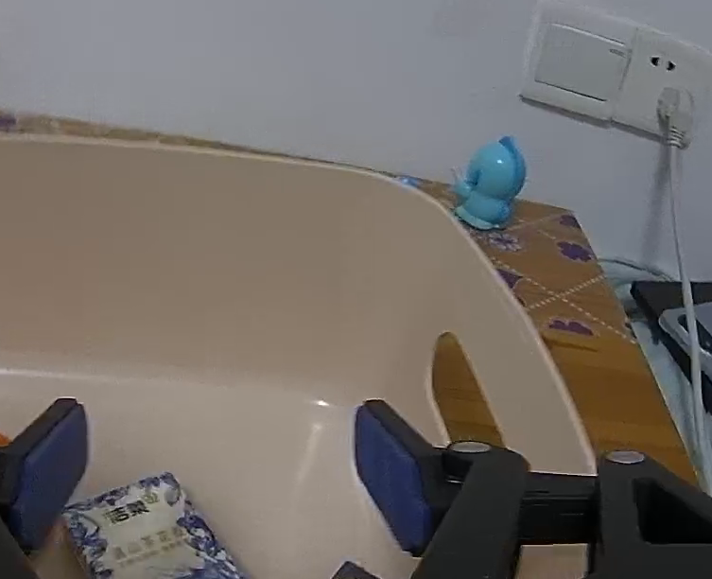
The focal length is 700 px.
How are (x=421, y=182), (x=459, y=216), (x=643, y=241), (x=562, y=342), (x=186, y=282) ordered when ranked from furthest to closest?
(x=643, y=241), (x=421, y=182), (x=459, y=216), (x=562, y=342), (x=186, y=282)

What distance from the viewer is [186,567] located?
0.220 metres

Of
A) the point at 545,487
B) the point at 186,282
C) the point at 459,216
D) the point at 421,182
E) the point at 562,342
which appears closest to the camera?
the point at 545,487

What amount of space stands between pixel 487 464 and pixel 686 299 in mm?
470

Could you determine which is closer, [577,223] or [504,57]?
[504,57]

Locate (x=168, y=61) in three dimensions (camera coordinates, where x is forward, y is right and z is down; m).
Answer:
(0.545, -0.150, -0.187)

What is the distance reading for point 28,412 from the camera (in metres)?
0.284

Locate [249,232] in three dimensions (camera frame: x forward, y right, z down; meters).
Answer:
(0.287, -0.043, -0.023)

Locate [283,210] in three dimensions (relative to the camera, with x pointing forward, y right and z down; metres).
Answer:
(0.285, -0.029, -0.032)

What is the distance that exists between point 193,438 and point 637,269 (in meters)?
0.489

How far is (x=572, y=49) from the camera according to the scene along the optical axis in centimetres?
53.9

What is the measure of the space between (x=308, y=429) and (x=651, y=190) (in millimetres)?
444

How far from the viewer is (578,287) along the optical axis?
49.9cm

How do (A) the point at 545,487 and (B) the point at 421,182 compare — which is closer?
(A) the point at 545,487

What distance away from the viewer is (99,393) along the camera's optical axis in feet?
0.998

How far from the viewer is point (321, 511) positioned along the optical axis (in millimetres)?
283

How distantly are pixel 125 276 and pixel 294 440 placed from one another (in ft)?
0.342

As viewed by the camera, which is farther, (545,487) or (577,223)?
(577,223)

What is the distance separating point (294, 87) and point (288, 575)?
0.411 metres

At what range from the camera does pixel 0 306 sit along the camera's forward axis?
0.279m

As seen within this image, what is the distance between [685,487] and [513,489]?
25 millimetres

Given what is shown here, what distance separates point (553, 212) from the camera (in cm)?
60.2

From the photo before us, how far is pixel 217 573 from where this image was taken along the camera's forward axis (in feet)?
0.730
